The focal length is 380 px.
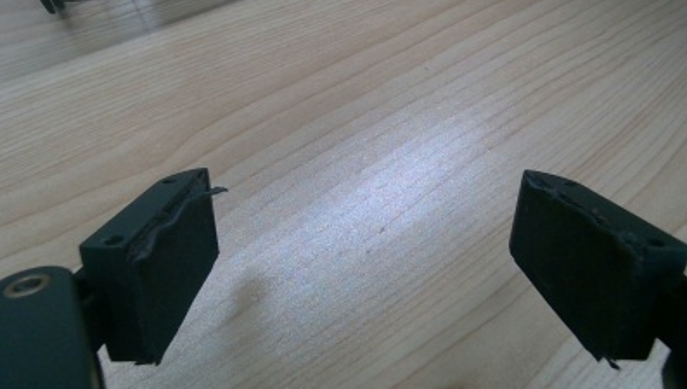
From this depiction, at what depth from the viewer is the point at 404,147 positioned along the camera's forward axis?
0.509ft

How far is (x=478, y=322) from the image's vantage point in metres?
0.125

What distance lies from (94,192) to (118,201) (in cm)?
1.0

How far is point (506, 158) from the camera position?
0.156 m

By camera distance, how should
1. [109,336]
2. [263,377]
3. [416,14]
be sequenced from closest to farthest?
[109,336]
[263,377]
[416,14]

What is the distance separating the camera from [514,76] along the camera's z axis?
7.00 inches

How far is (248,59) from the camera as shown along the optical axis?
171mm

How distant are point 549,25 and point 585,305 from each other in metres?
0.173

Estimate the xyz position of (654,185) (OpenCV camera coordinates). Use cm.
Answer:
(12.9, -0.4, 15.5)

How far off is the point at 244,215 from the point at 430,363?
0.081 metres

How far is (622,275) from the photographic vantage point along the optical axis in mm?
68

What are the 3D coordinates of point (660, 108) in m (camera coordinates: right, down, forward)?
(0.148, -0.040, 0.175)

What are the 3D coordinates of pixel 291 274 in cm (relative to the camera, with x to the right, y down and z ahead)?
(-1.8, 2.7, 12.9)

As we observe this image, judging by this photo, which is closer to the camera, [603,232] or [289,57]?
[603,232]

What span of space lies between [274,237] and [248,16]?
4.60 inches

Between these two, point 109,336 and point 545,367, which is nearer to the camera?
point 109,336

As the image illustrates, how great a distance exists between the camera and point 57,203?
0.440 ft

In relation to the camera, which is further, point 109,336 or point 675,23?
point 675,23

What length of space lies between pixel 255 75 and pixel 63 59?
8.5cm

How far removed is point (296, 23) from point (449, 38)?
0.248ft

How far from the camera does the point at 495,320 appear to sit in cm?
12.6

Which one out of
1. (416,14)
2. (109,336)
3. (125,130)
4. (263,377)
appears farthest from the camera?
(416,14)

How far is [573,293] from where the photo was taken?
8.1 cm
